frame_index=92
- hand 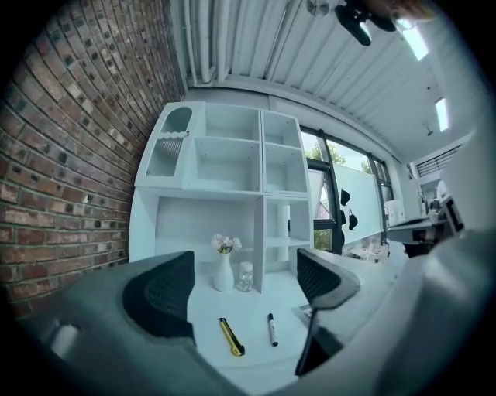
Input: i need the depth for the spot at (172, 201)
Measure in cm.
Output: Its depth is about 78.4 cm.
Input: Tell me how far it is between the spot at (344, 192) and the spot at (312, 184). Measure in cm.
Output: Close to 56.7 cm.
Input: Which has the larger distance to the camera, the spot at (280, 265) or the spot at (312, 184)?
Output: The spot at (312, 184), by depth.
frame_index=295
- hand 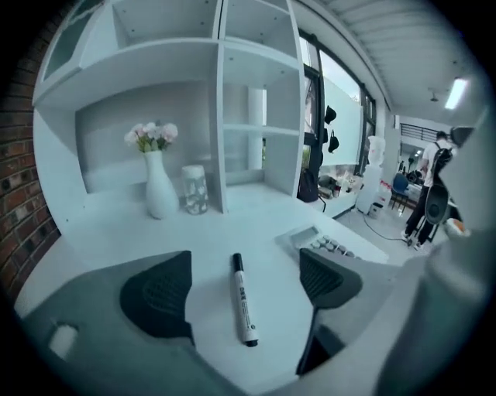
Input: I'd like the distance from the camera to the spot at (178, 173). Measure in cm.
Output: That's 53.0 cm.
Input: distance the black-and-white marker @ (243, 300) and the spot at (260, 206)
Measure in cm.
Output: Best guess: 28.5 cm.
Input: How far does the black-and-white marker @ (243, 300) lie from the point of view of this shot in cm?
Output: The black-and-white marker @ (243, 300) sits about 12.5 cm away.
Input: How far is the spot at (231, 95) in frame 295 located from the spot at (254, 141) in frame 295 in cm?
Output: Around 27.4 cm.
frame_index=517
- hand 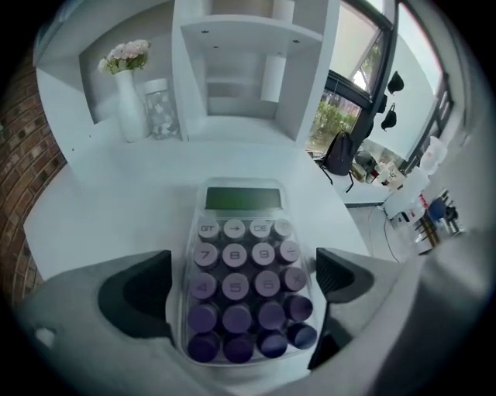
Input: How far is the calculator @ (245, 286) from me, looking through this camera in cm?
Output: It's roughly 6.4 cm from the lens.
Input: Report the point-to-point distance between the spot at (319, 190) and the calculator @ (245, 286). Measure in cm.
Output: Estimated: 16.4 cm.
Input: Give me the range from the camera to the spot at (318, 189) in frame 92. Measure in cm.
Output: Around 156.7 cm.
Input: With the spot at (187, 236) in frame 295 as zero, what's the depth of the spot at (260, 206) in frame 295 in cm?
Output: I'd say 13.0 cm.
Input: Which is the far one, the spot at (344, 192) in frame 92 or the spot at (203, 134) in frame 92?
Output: The spot at (344, 192) in frame 92 is deeper.
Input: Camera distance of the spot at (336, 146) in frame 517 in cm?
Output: I'd say 81.5 cm.
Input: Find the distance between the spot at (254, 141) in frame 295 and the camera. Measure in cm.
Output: Depth: 61.1 cm.
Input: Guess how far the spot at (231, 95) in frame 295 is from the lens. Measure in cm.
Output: 48.4 cm from the camera.
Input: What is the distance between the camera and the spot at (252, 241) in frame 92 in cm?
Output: About 83.7 cm.
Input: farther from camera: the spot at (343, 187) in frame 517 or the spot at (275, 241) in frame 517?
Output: It would be the spot at (343, 187) in frame 517.
